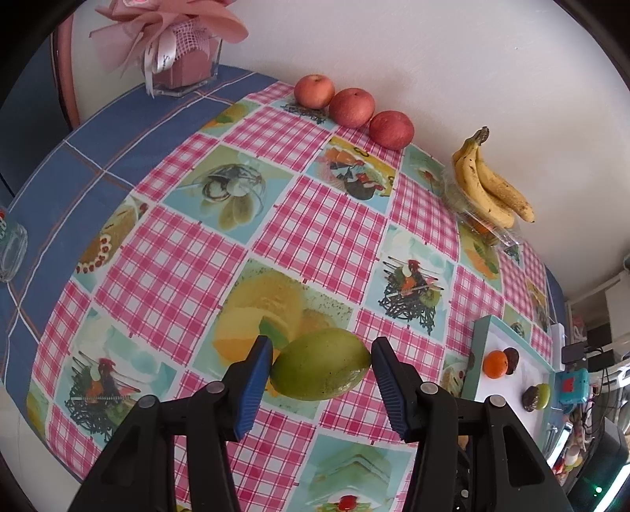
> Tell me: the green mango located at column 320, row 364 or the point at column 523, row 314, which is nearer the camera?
The green mango located at column 320, row 364.
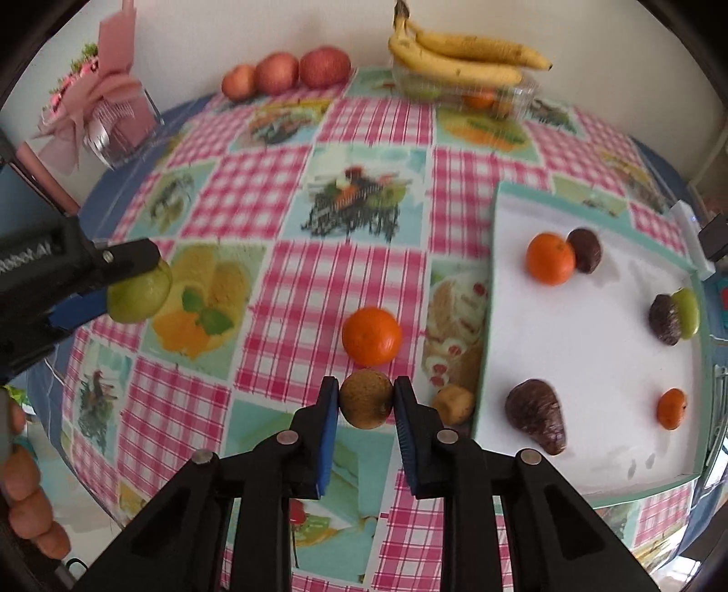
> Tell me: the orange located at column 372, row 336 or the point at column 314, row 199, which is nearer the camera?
The orange located at column 372, row 336.
